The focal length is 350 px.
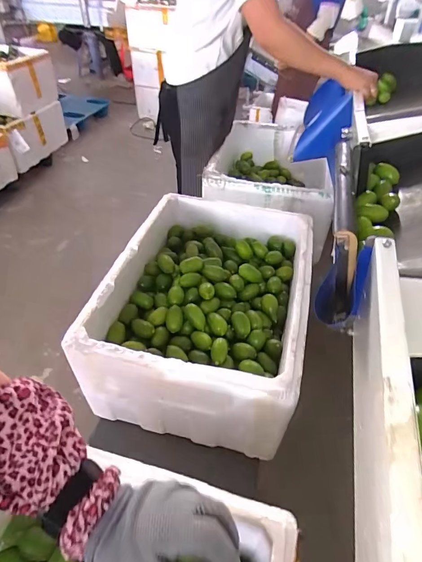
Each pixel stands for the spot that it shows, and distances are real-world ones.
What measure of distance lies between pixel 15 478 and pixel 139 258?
31.60 inches

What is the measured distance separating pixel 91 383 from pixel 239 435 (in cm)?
32.2

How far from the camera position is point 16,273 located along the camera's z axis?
6.210 ft

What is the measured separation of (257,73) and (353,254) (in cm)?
221.9

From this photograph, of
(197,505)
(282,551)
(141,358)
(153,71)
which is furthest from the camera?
(153,71)

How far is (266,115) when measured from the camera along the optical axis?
2236mm

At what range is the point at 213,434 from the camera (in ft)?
2.488

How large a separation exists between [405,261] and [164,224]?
25.95 inches

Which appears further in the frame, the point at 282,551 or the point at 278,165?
the point at 278,165

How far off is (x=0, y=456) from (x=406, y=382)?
36.2 cm

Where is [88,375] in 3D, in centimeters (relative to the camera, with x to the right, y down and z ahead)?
(-24.5, 18.8, 70.3)

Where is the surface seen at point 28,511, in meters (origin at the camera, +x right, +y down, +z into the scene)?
(-0.166, 0.209, 0.320)

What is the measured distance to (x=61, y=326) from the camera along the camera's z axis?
1.653 meters

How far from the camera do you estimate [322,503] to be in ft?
3.304

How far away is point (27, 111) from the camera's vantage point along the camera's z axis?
7.257 feet

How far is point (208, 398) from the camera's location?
0.647 m

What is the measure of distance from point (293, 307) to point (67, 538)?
555 millimetres

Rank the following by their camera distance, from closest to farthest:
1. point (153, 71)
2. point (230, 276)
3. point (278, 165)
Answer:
point (230, 276) → point (278, 165) → point (153, 71)

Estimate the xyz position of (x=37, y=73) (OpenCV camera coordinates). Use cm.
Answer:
(-101.1, -121.0, 205.6)

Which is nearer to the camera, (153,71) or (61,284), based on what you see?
(61,284)

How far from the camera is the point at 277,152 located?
1.471 m

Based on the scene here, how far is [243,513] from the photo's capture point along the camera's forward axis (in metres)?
0.458

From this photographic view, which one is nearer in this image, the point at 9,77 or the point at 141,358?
the point at 141,358
